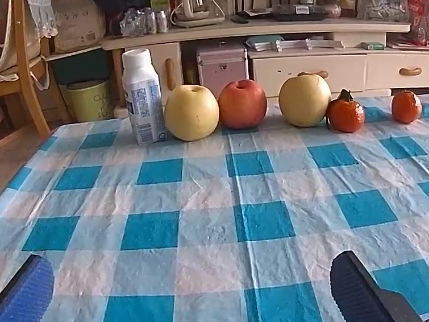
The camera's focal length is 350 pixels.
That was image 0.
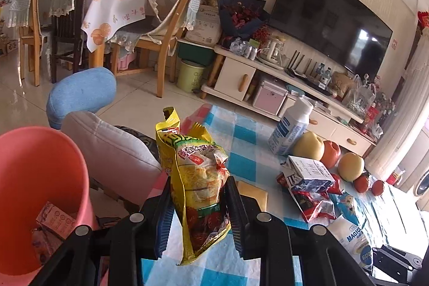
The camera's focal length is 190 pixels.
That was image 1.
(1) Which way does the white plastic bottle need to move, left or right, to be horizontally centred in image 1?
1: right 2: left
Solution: 2
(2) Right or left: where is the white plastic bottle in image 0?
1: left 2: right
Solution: 1
